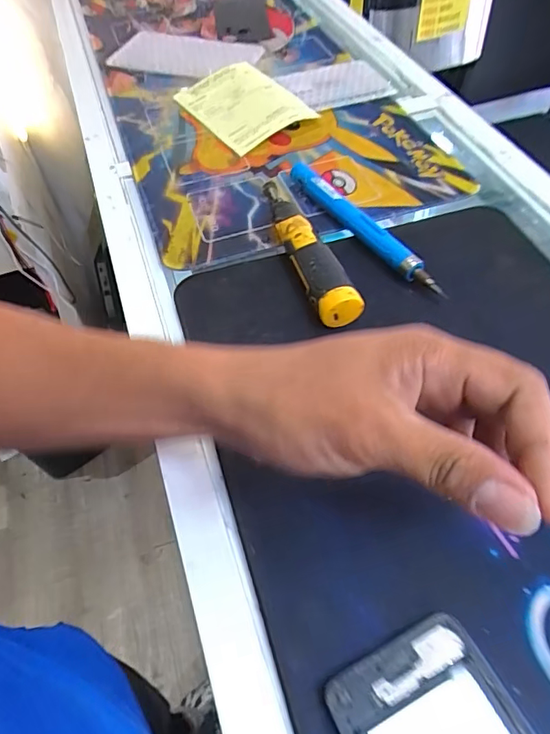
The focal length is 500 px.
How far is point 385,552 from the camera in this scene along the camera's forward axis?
10.72 inches

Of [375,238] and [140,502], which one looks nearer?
[375,238]

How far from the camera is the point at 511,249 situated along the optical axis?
1.359ft

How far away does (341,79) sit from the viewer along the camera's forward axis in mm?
567

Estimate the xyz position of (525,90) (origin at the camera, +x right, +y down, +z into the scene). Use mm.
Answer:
(747, -823, 1505)

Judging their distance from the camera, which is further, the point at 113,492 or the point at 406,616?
the point at 113,492

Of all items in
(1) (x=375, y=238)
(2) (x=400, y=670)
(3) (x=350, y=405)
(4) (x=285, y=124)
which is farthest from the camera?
(4) (x=285, y=124)

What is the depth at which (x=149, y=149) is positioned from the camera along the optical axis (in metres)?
0.53

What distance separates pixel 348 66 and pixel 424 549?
0.55 meters

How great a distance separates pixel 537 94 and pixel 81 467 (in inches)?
68.53

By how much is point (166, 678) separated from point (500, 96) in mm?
1833

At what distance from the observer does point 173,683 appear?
1.16 meters

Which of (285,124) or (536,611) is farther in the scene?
(285,124)

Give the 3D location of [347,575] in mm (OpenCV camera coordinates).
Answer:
(39, 111, 268)

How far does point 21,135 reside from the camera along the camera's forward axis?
1.22m

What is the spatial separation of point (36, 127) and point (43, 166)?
90mm

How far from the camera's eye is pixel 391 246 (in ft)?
1.31

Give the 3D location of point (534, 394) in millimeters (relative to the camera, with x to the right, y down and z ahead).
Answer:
(95, 10, 186)

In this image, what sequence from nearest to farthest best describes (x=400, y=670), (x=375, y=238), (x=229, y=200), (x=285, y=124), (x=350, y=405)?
(x=350, y=405) < (x=400, y=670) < (x=375, y=238) < (x=229, y=200) < (x=285, y=124)

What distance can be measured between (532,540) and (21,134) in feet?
4.52

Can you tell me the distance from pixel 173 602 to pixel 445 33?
1.42 meters

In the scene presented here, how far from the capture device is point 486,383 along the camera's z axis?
0.633 feet

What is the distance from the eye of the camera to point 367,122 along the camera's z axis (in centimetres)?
53.4
